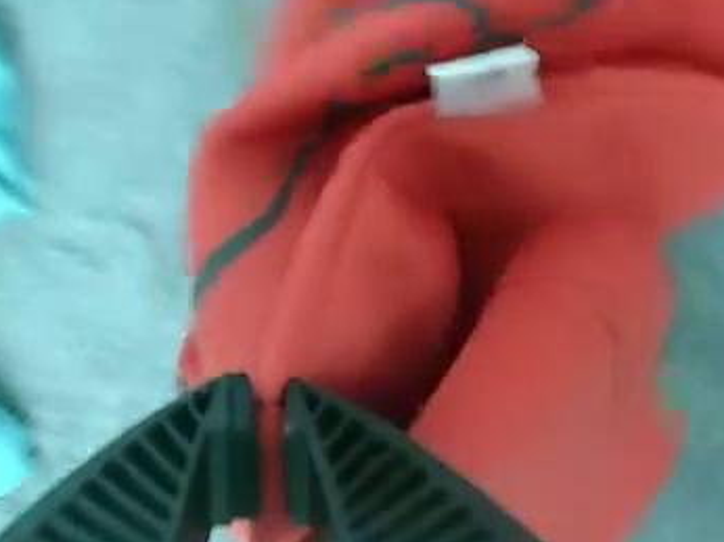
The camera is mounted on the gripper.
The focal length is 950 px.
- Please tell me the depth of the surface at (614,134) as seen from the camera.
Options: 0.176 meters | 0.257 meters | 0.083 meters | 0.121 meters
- 0.176 meters
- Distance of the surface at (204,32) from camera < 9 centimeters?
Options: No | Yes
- No
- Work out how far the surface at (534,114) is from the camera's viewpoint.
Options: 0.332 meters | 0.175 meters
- 0.175 meters
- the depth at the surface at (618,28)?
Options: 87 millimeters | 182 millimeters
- 182 millimeters
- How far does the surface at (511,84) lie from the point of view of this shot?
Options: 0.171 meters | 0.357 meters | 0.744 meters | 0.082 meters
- 0.171 meters
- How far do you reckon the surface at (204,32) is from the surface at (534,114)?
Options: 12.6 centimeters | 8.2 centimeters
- 8.2 centimeters
